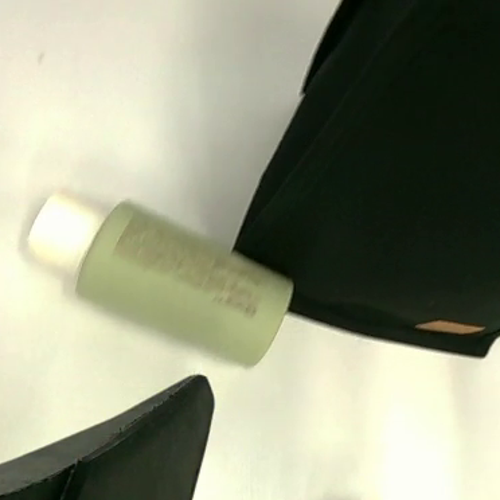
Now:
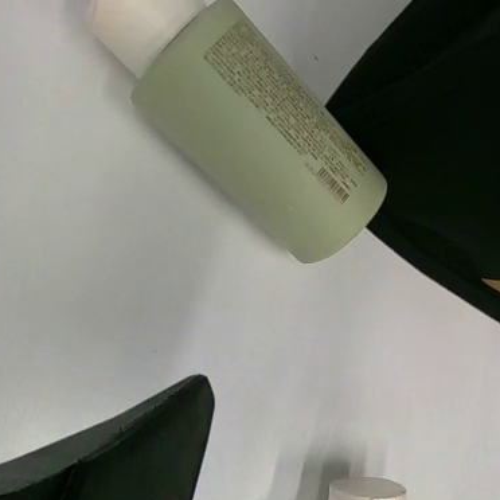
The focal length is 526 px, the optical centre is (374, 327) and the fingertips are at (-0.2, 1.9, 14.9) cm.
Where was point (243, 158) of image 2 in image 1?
[167, 310]
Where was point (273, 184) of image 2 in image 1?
[196, 321]
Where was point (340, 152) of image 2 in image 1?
[241, 278]
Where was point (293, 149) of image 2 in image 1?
[201, 291]
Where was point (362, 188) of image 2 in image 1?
[267, 298]
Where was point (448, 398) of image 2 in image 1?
[426, 434]
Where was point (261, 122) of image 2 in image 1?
[171, 281]
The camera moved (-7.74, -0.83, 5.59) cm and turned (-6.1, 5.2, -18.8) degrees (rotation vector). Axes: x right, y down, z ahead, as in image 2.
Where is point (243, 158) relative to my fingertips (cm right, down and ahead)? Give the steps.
Match in image 1: (167, 310)
Lens distortion: small
Corrected for the turn = (167, 310) rotated by (6.1, -5.2, 18.8) degrees = (134, 175)
Shift in x = 134 - 243 = -109 px
Pixels from centre = 134 - 374 = -240 px
Depth = (focal length · move right - pixels from centre · move ahead) / shift = (526 · (-7.74) - (-240) · 5.59) / (-109) = (-4071.24 - (-1341.6)) / (-109) = -2729.64 / (-109) = 25.0 cm
Right of the camera = (x - centre x) · depth / focal length = (243 - 374) · 25.0 / 526 = -6.2 cm
Down from the camera = (y - centre y) · depth / focal length = (158 - 327) · 25.0 / 526 = -8.0 cm
From the fingertips = (right, down, depth) - fingertips = (-6.2, -8.0, 25.0) - (-0.2, 1.9, 14.9) = (-6.0, -9.9, 10.1) cm
Would closing now pinch that exact spot? no
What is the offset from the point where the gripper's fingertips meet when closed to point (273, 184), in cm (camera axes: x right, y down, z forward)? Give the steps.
Match in image 1: (196, 321)
Lens distortion: small
Corrected for the turn = (196, 321) rotated by (6.1, -5.2, 18.8) degrees = (161, 196)
Shift in x = 161 - 273 = -112 px
Pixels from centre = 161 - 374 = -213 px
Depth = (focal length · move right - pixels from centre · move ahead) / shift = (526 · (-7.74) - (-213) · 5.59) / (-112) = (-4071.24 - (-1190.67)) / (-112) = -2880.57 / (-112) = 25.7 cm
Right of the camera = (x - centre x) · depth / focal length = (273 - 374) · 25.7 / 526 = -4.9 cm
Down from the camera = (y - centre y) · depth / focal length = (184 - 327) · 25.7 / 526 = -7.0 cm
From the fingertips = (right, down, depth) - fingertips = (-4.9, -7.0, 25.7) - (-0.2, 1.9, 14.9) = (-4.7, -8.9, 10.8) cm
Would closing now pinch that exact spot? no
